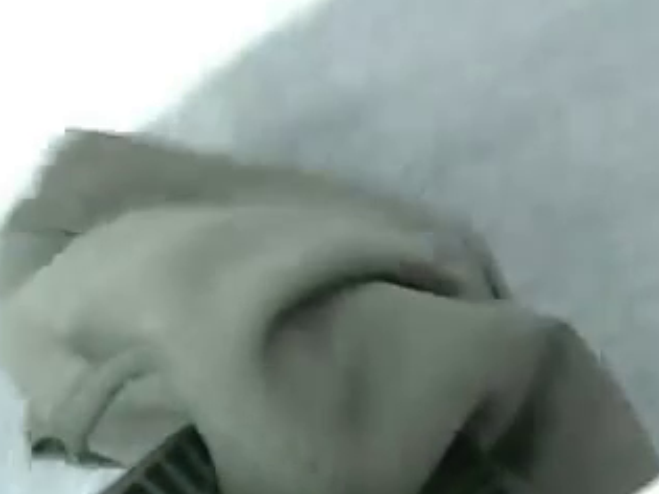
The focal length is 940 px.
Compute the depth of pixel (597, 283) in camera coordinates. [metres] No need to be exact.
0.30 metres, roughly.
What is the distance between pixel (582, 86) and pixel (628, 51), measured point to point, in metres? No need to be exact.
About 0.02 metres, straight-line.
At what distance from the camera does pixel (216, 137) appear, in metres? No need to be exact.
0.37 metres, roughly.
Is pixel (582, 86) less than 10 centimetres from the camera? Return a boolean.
False
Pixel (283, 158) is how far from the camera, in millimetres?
I'd estimate 357 millimetres.
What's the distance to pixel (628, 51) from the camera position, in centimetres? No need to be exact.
It's roughly 33 centimetres from the lens.
